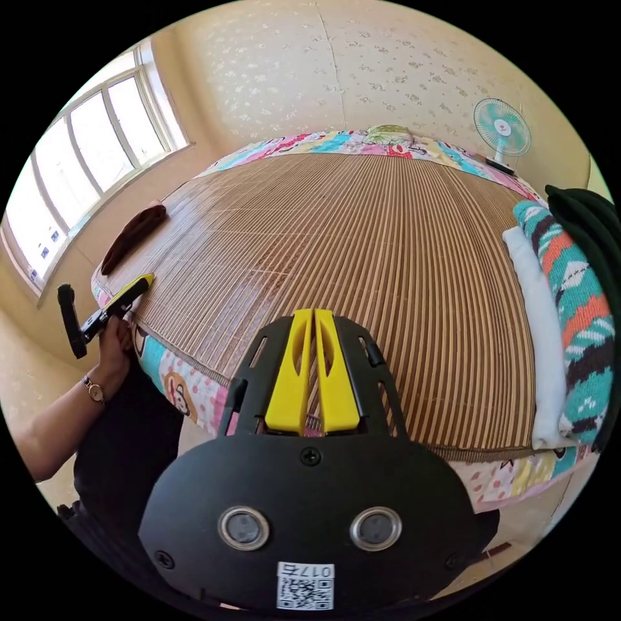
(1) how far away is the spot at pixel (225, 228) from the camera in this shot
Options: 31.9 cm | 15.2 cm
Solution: 31.9 cm
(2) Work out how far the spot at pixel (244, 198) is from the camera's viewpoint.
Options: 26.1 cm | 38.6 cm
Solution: 38.6 cm
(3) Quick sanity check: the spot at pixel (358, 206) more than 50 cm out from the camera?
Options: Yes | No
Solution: No
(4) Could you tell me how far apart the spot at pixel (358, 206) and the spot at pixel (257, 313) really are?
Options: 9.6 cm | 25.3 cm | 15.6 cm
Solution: 25.3 cm
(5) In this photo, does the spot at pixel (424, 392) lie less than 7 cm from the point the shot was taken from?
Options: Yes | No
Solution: No
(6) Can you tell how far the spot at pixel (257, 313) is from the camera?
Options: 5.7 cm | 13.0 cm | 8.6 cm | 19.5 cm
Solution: 19.5 cm
